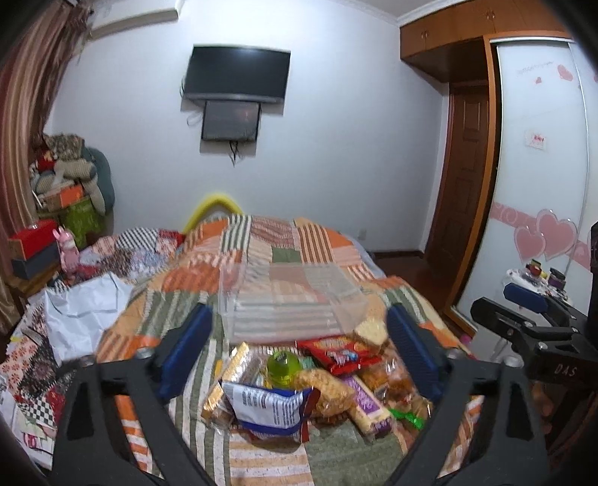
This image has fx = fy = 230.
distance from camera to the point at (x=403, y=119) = 179 cm
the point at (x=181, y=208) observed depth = 157 cm
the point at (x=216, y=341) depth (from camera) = 36 cm
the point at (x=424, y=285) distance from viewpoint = 185 cm
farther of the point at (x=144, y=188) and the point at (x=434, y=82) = The point at (x=434, y=82)
